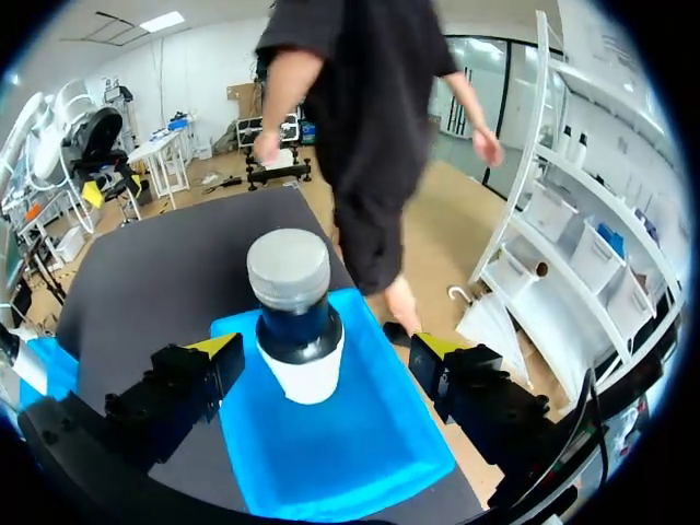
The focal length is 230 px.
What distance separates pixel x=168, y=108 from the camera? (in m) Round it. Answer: About 2.43m.
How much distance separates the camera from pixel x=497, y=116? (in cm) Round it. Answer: Maybe 203cm.
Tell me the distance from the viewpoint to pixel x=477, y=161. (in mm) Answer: 2644mm, roughly.
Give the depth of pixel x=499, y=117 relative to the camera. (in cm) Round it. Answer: Around 200cm.
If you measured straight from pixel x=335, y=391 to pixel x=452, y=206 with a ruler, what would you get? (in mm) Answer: They're about 2308mm apart.
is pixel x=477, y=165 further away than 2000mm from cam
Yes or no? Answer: yes
